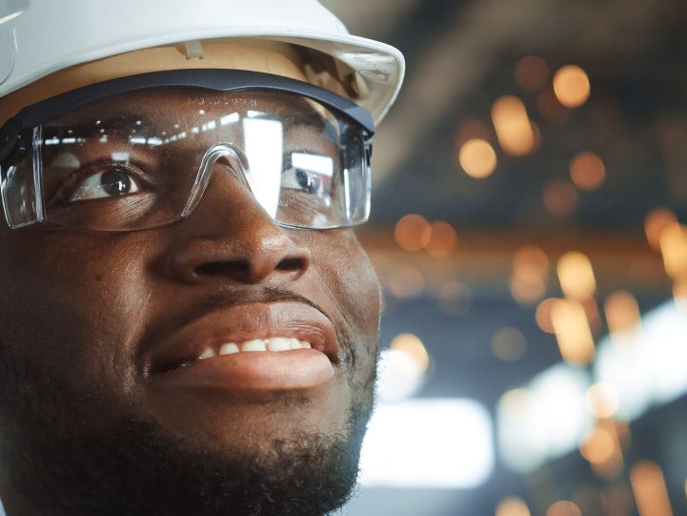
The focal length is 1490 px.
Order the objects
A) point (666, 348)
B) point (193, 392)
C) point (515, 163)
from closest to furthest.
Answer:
point (193, 392)
point (515, 163)
point (666, 348)

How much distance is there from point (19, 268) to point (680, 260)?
6.79m

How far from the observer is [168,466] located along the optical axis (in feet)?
4.98

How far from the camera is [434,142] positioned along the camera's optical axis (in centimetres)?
1275

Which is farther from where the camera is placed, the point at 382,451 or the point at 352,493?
the point at 382,451

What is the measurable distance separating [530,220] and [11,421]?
1236 cm

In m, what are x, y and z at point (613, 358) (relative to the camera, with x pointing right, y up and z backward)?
(2.98, -1.12, -16.76)

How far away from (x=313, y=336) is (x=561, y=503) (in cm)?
1749

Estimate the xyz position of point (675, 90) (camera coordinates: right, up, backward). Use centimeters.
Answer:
(259, 131, -1200)

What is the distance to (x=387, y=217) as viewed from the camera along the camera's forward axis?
12.0 meters

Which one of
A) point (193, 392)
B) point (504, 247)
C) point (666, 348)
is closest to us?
point (193, 392)

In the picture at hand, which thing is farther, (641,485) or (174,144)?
(641,485)

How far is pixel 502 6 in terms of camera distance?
10802 millimetres

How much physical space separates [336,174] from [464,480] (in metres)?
17.8

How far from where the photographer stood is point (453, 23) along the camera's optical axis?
10913mm

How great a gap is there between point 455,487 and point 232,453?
719 inches

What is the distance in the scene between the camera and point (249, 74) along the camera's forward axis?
69.2 inches

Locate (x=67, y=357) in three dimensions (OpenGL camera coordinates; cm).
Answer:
(-30, -11, -159)

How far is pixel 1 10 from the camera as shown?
183 centimetres

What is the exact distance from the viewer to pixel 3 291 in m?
1.69

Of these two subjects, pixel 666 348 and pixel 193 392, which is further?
pixel 666 348

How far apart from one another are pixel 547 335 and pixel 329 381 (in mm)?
16703

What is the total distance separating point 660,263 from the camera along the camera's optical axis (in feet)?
26.4
